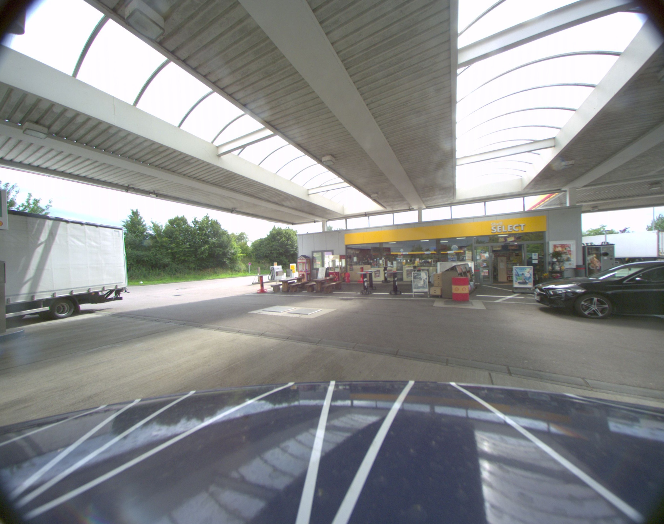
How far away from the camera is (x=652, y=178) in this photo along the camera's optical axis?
413 inches

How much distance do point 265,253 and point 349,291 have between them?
2893 cm

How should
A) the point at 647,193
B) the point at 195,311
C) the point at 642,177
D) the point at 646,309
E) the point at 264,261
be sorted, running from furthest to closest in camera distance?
the point at 264,261 → the point at 647,193 → the point at 642,177 → the point at 195,311 → the point at 646,309

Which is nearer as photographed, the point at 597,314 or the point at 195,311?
the point at 597,314

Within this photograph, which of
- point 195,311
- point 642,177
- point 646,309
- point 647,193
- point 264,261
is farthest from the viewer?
point 264,261

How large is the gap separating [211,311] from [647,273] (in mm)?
13204

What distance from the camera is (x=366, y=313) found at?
7.95m

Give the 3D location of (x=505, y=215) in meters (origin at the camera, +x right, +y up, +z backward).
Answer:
(9.47, 2.70, -12.84)

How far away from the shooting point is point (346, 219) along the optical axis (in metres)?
17.8

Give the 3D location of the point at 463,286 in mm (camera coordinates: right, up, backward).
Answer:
(4775, -794, -8581)

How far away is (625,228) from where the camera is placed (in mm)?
77447

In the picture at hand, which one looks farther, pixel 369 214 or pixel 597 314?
pixel 369 214

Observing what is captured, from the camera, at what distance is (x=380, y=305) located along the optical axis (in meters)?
9.33

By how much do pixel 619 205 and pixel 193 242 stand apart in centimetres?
4011

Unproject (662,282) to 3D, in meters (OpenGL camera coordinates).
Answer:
(8.75, -0.47, -6.19)

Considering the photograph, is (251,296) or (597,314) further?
(251,296)

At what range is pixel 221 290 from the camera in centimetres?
1828

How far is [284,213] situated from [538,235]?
14.9m

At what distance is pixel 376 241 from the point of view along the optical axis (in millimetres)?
16238

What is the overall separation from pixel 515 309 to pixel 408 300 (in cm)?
373

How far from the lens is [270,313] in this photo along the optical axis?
827 centimetres

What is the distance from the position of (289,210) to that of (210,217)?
24509 millimetres

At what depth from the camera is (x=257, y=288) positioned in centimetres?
1805
